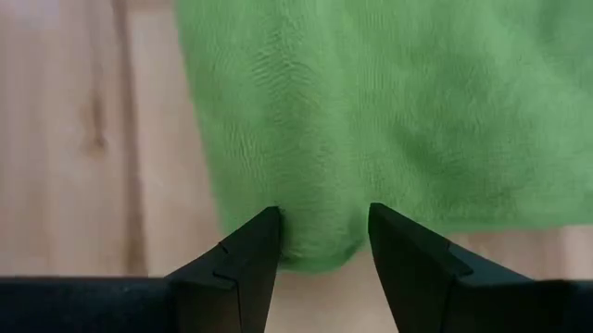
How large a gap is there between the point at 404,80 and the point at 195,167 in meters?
0.096

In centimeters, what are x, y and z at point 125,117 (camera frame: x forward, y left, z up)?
(13.5, 7.8, 2.3)

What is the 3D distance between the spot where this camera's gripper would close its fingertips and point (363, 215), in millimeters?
19

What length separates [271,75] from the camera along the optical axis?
0.123 metres

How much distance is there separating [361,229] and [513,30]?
10.4cm

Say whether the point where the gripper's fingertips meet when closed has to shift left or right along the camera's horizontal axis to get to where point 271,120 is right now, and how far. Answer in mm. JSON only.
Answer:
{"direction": "left", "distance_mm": 21}

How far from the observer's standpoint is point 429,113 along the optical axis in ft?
0.402

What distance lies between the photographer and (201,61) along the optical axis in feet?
0.424

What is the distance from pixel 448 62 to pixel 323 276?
0.101 metres

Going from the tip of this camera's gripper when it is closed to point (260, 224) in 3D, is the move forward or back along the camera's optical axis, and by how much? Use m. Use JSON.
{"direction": "back", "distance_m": 0.023}

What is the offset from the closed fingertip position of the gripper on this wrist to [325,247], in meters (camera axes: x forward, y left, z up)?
(0.006, 0.000, -0.011)

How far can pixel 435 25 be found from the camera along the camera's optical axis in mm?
123

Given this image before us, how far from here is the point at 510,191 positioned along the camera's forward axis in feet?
0.382

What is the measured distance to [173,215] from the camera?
0.421ft

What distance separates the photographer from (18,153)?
0.137 meters

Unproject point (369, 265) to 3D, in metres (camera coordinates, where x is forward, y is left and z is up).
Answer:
(0.120, -0.028, -0.038)

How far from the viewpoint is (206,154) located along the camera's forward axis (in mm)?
128

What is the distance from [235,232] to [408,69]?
97 mm

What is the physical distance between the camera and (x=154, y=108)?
134 mm

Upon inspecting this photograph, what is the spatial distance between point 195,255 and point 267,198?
0.130 feet

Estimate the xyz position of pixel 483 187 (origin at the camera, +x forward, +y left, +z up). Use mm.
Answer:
(118, -73, -7)

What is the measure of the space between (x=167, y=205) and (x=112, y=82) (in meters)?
0.063
